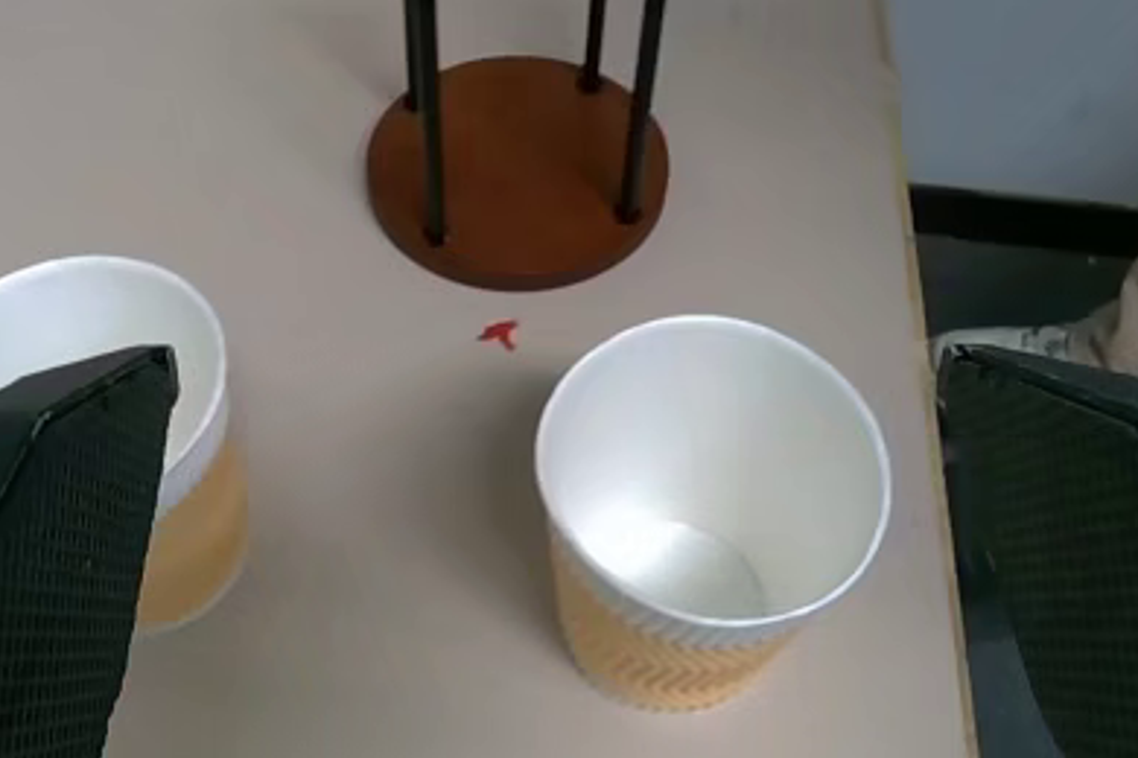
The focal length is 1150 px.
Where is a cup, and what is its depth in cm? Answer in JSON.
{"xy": [710, 456], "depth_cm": 28.8}
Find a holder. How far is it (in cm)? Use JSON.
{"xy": [547, 193], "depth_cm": 38.6}
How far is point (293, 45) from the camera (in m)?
0.443
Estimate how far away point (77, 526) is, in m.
0.080
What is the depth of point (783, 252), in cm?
37.7
